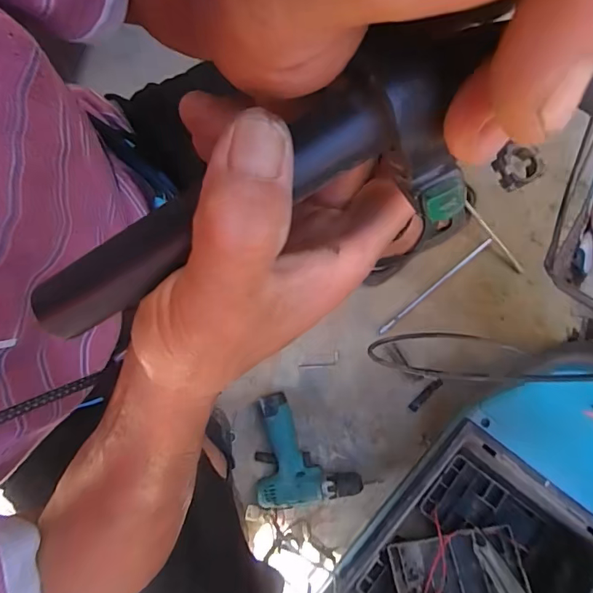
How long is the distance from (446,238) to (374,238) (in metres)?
0.76

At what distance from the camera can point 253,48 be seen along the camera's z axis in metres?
0.11

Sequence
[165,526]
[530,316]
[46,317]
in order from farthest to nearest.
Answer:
[530,316]
[165,526]
[46,317]

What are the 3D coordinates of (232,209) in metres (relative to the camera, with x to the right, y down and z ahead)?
(-0.016, -0.022, 0.117)

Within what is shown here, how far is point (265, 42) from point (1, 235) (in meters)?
0.17

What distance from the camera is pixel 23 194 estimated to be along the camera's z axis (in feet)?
0.74

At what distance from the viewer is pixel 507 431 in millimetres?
672

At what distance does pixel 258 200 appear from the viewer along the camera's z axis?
0.12 meters

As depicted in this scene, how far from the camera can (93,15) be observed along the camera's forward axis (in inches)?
10.59

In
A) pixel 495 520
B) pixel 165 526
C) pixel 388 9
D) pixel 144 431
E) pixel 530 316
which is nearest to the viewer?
pixel 388 9

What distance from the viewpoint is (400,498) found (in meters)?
0.69

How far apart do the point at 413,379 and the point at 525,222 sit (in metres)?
0.39

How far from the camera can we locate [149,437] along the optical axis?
0.19 metres

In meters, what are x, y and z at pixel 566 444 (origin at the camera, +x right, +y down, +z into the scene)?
(0.365, 0.200, 0.621)

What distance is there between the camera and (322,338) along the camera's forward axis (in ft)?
2.87

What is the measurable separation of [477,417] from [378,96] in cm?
66.5

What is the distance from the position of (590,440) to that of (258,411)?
51.8 centimetres

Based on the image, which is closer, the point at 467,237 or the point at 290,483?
the point at 290,483

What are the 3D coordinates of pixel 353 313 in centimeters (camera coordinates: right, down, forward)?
(11.0, 3.3, 88.5)

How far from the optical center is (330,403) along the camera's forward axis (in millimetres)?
847

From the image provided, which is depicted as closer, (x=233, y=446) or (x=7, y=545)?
(x=7, y=545)

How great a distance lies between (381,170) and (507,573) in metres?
0.71

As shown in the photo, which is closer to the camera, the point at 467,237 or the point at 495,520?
the point at 495,520
